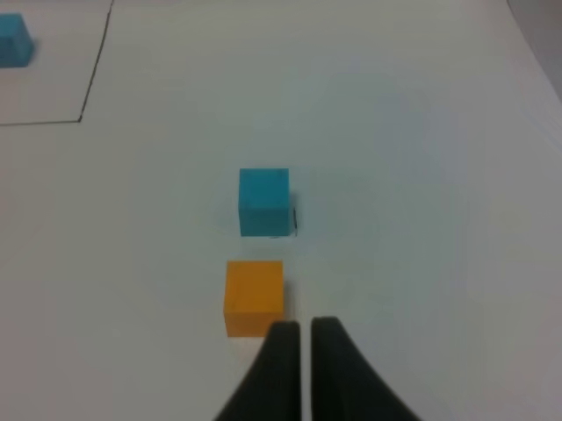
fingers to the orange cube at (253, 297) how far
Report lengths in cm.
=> about 24.8 centimetres
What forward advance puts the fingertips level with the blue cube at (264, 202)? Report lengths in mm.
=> about 288 millimetres
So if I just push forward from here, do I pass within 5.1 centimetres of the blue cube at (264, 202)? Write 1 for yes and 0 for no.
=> 0
